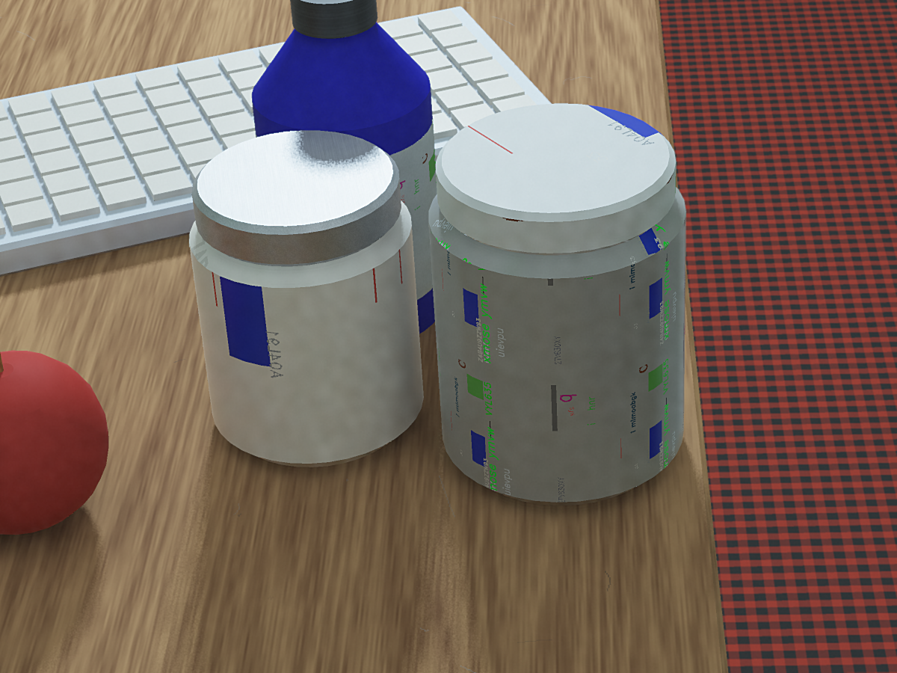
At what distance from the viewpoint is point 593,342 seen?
0.679 meters

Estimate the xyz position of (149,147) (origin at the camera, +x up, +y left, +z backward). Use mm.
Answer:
(79, 125, -909)

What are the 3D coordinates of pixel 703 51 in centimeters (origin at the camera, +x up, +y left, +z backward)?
(35.5, -31.9, -272.7)

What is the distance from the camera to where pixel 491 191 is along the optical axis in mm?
671

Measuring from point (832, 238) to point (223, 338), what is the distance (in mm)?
1688

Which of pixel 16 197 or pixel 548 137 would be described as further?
pixel 16 197

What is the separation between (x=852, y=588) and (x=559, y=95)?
98.8cm

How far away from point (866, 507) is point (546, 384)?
1.312m

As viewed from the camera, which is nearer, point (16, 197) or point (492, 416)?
point (492, 416)

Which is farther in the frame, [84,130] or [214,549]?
[84,130]

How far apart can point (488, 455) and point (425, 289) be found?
11.0 cm

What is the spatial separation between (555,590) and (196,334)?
20.2 centimetres

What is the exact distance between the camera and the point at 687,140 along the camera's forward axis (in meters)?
2.535

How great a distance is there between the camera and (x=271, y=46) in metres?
0.984

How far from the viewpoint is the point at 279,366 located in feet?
2.348

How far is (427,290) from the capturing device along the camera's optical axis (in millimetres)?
806

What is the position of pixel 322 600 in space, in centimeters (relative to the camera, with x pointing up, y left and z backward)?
(-8.3, 3.9, -68.5)

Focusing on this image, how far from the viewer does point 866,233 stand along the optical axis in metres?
2.340

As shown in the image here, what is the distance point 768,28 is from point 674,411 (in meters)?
2.124

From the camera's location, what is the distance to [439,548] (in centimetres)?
70.4

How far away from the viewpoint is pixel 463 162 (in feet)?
2.255
